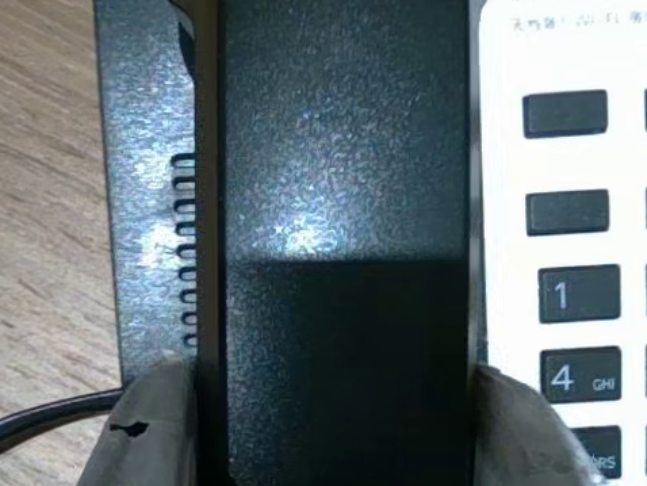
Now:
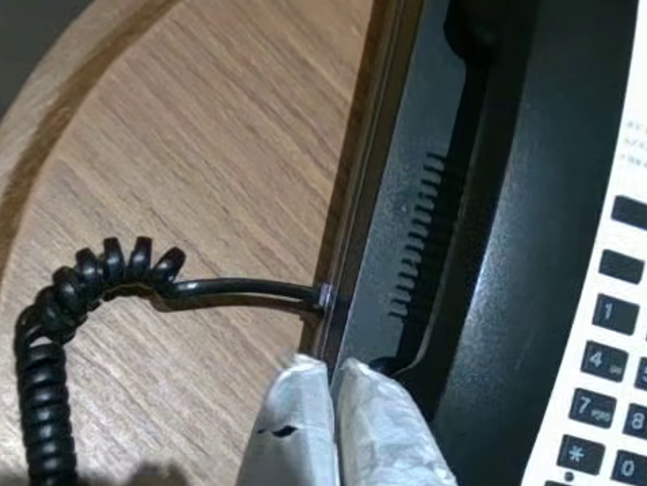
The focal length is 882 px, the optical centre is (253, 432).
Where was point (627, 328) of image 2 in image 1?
[607, 308]
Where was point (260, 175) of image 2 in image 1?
[39, 251]
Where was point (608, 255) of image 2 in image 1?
[537, 201]
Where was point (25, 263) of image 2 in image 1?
out of view
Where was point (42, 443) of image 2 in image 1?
out of view
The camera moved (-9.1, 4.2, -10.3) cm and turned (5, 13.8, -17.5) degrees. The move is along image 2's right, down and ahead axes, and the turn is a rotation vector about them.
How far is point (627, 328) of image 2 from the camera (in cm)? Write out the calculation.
Same point in image 1: (607, 308)
Lens distortion: small
With the camera's turn undone = (607, 308) rotated by (-5, -13.8, 17.5) degrees = (388, 464)
Parallax in x = 388 - 627 = -239 px
Pixels from centre = 388 - 253 = 135 px
Depth = (focal length · move right - pixels from centre · move ahead) / parallax = (882 · (-9.1) - 135 · (-10.3)) / (-239) = (-8026.2 - (-1390.5)) / (-239) = -6635.7 / (-239) = 27.8 cm
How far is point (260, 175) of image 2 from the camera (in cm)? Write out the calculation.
Same point in image 1: (39, 251)
Lens distortion: small
With the camera's turn undone = (39, 251) rotated by (-5, -13.8, 17.5) degrees = (-135, 224)
Parallax in x = -135 - 260 = -395 px
Pixels from centre = -135 - 253 = -388 px
Depth = (focal length · move right - pixels from centre · move ahead) / parallax = (882 · (-9.1) - (-388) · (-10.3)) / (-395) = (-8026.2 - 3996.4) / (-395) = -12022.6 / (-395) = 30.4 cm
